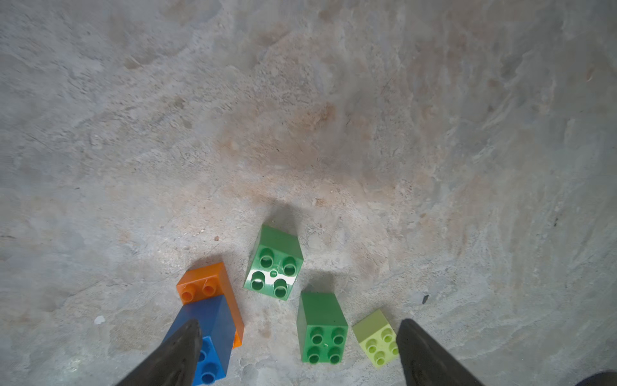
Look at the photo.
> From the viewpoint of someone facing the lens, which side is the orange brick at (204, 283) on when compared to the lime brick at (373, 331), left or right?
right
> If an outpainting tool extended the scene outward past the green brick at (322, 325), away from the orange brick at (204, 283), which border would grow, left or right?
right
